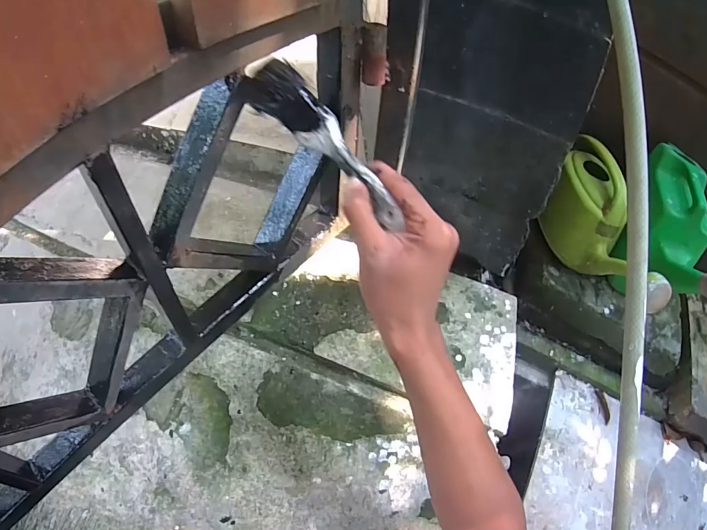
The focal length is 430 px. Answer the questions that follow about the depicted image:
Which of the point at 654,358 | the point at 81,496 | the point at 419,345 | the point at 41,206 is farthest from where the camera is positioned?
the point at 41,206

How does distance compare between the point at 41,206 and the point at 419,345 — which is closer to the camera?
the point at 419,345

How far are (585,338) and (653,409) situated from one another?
0.875ft

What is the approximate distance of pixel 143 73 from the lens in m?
0.231

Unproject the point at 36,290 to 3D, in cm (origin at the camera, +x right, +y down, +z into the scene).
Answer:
(-22.6, 1.2, 24.4)

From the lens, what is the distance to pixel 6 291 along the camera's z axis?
0.729 feet

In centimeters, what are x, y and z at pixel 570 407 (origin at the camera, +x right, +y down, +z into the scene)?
(44.0, 25.9, 72.8)

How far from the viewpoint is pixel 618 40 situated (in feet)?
0.812

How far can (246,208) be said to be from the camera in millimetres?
723

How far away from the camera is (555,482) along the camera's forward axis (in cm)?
63.1

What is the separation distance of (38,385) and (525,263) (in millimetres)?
952

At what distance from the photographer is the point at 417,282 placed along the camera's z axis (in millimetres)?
299

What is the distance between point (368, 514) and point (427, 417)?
30.0 cm

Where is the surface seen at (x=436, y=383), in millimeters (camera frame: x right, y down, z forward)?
(65, 87, 310)

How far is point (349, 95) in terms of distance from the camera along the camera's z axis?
460mm

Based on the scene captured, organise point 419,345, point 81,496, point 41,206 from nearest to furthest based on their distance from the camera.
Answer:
point 419,345 → point 81,496 → point 41,206

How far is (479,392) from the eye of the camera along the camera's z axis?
1.926 feet

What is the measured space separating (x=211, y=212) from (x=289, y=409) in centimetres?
37.6

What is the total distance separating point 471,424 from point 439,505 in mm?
85

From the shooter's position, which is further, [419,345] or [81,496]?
[81,496]

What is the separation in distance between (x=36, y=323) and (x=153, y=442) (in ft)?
1.206

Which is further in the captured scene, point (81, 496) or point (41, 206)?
point (41, 206)

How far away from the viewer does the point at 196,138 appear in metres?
0.332
